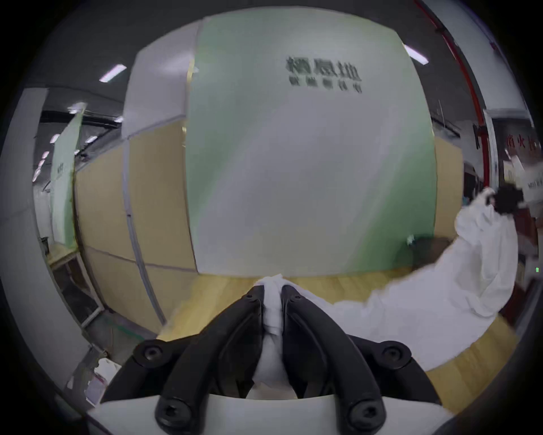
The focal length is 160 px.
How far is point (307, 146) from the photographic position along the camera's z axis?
512 millimetres

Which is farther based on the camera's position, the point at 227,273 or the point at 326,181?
the point at 227,273

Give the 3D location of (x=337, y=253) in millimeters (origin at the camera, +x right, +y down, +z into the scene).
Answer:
(253, 134, 577)

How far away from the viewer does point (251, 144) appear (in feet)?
1.71

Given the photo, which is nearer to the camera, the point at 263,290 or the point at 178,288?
the point at 263,290

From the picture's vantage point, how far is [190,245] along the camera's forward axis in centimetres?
60.7

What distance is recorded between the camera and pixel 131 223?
61.7 centimetres

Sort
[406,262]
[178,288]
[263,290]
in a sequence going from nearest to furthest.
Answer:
[263,290], [406,262], [178,288]

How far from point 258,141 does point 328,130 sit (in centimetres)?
25.2

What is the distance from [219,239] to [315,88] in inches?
27.08

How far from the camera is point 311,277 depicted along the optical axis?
60.3cm

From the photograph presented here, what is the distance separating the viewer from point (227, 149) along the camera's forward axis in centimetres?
52.6

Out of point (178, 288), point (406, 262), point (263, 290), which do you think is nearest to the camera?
point (263, 290)

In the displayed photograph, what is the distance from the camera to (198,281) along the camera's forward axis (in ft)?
1.99

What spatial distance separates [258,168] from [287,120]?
0.668 ft

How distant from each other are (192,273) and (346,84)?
103.1cm

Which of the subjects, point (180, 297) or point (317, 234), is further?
point (180, 297)

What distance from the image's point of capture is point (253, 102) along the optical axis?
487mm

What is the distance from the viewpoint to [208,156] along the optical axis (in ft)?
1.75

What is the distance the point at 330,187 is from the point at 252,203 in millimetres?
279

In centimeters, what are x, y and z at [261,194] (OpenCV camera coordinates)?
(-3.6, -8.3, 55.2)

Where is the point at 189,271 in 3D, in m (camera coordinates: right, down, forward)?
(-0.365, 0.239, 0.634)

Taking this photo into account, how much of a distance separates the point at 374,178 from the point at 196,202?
68.4 centimetres
